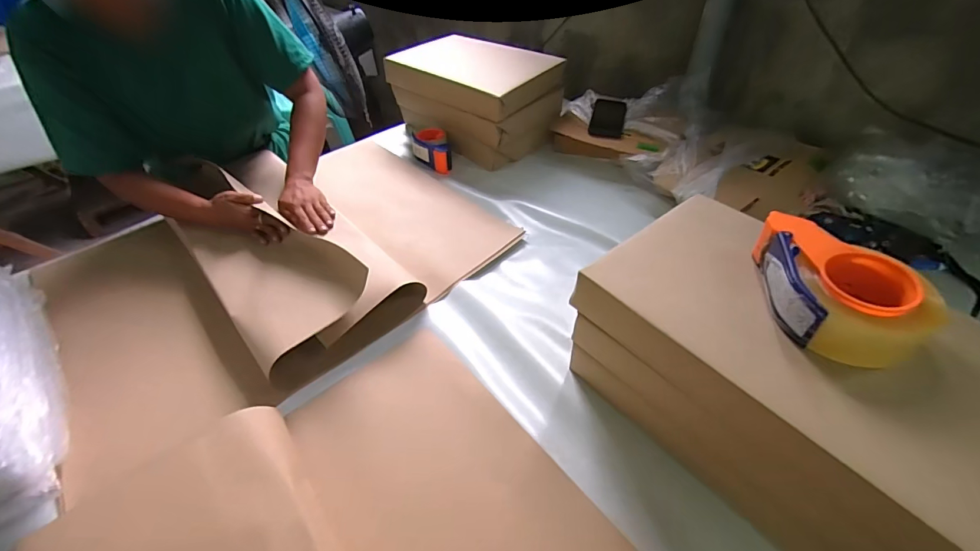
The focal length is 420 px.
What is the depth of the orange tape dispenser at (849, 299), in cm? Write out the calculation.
Opposite edges: (755, 242), (942, 326)
Actual size ~ 20.5 cm
Apparent size = sqrt((942 - 755)**2 + (326 - 242)**2) = 205 px
Depth = focal length * actual size / apparent size = 420 * 20.5 / 205 = 42.0 cm
